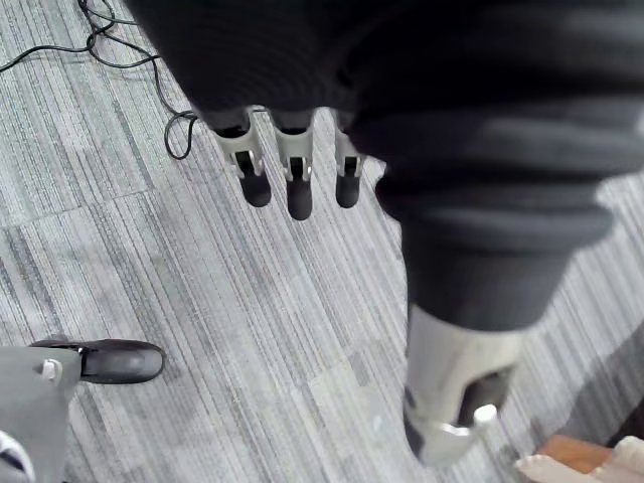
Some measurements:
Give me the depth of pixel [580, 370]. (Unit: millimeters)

Roughly 898 mm from the viewpoint.

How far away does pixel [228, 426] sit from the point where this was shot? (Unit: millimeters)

That's 544 mm.

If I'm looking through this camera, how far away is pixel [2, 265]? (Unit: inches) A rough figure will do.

Close to 19 in.

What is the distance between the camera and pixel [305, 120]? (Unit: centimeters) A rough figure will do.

Estimated at 12 cm.

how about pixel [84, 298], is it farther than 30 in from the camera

No

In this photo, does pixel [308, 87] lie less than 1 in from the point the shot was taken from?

No

